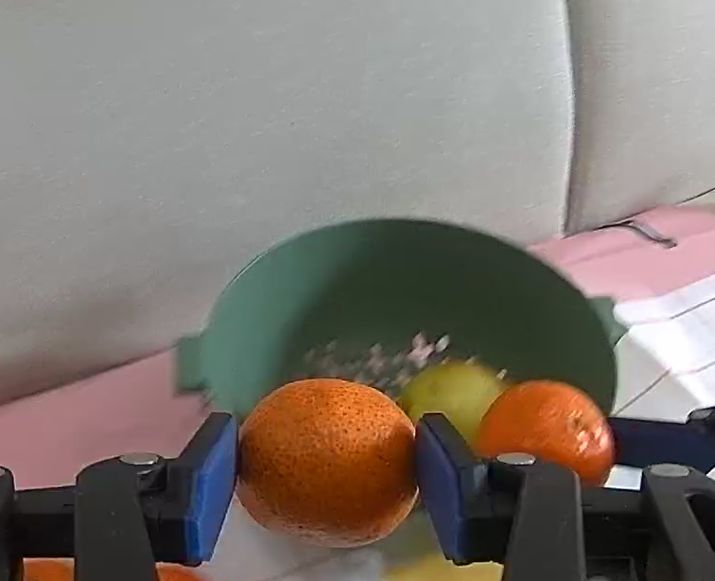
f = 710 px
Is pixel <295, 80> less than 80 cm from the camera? yes
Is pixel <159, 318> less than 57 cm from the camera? yes
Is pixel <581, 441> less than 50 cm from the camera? yes
